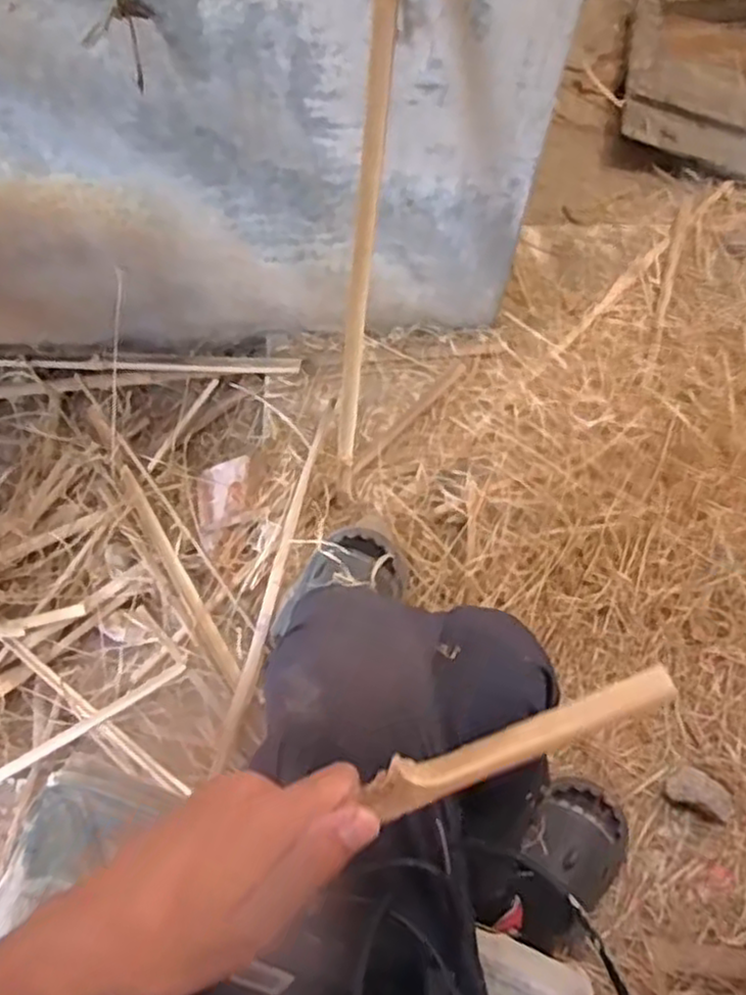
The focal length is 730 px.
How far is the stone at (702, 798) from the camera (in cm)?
89.4
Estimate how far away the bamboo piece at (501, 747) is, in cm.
31.8
